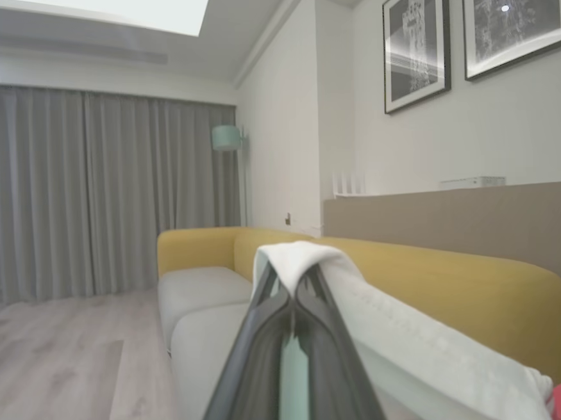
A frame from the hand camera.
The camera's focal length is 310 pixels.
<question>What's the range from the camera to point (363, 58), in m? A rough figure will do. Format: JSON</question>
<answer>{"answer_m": 2.0}</answer>
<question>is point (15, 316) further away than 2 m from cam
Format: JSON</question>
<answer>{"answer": true}</answer>
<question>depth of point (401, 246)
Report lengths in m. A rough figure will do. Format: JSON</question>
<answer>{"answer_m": 1.1}</answer>
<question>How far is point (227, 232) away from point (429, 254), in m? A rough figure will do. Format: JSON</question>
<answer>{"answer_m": 2.1}</answer>
